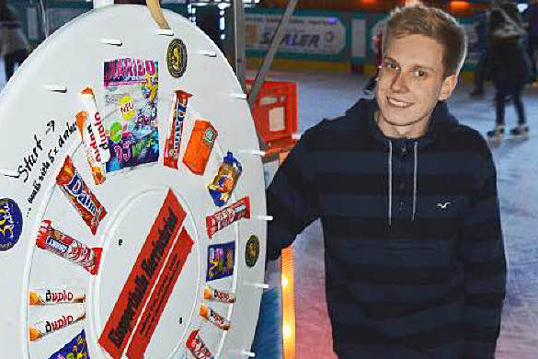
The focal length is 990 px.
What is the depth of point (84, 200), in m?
1.639
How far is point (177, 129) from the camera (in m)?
1.889
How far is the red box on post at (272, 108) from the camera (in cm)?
414.5
